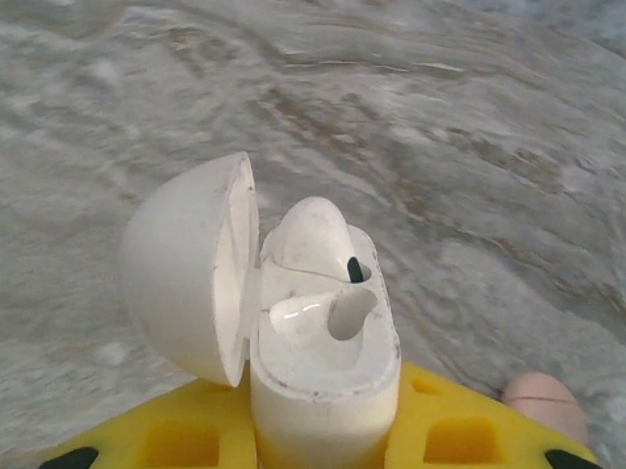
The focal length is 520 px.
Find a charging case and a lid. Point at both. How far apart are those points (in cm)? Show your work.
Charging case: at (321, 367), depth ≈ 6.5 cm
Lid: at (184, 268), depth ≈ 6.3 cm
Gap in the image plane ≈ 2.1 cm
Depth gap = 6.5 − 6.3 = 0.2 cm
Distance = √(gap in the image plane² + depth gap²) = √(2.1² + 0.2²) = 2.1 cm
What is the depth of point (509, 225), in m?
0.383
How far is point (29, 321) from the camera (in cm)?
21.6
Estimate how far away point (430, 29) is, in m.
0.502
